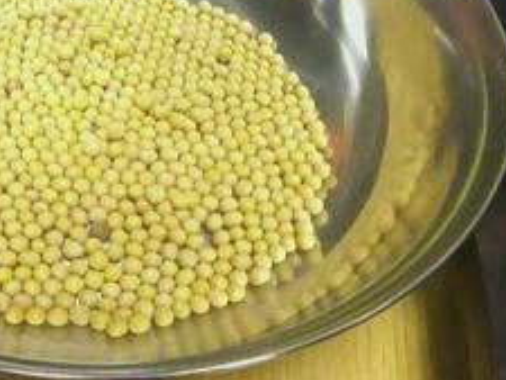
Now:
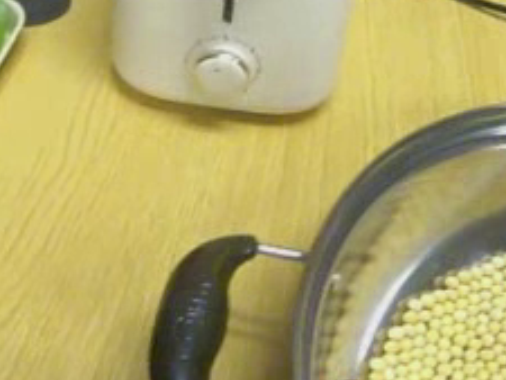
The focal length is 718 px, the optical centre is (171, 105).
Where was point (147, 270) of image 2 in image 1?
out of view
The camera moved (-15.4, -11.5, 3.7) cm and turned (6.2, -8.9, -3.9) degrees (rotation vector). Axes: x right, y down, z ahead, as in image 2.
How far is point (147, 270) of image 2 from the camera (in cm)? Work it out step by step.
In image 1: out of view, so can't triangulate
Depth ≈ 29.2 cm
